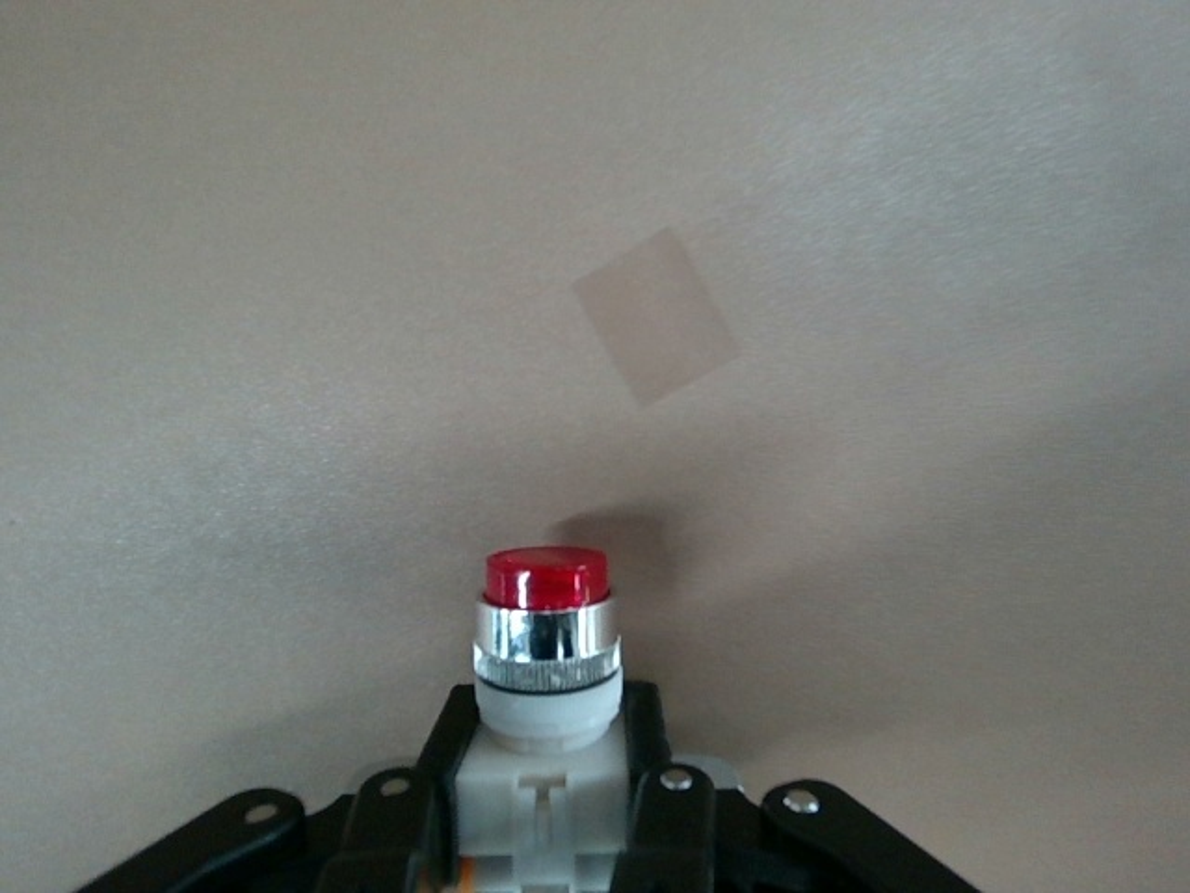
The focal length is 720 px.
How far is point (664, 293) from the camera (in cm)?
14.3
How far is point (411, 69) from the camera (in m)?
0.141
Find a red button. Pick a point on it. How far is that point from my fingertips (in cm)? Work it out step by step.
Where the fingertips would meet: at (555, 727), depth: about 16.4 cm
Red button: at (540, 577), depth: about 12.2 cm
Ahead = object depth - fingertip depth = 12.2 - 16.4 = -4.2 cm
Right of the fingertips: about 0.0 cm
Down from the fingertips: about -4.1 cm
Total distance = sqrt(ahead^2 + right^2 + down^2) = sqrt((-4.2)^2 + 0.0^2 + (-4.1)^2) = 5.9 cm
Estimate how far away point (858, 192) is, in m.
0.138
